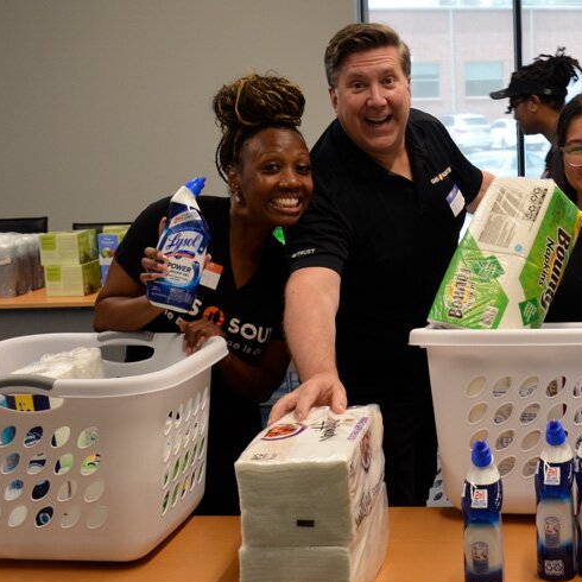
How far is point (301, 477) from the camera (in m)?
1.321
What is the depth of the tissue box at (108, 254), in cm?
467.2
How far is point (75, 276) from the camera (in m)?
4.629
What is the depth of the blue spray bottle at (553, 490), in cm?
143.2
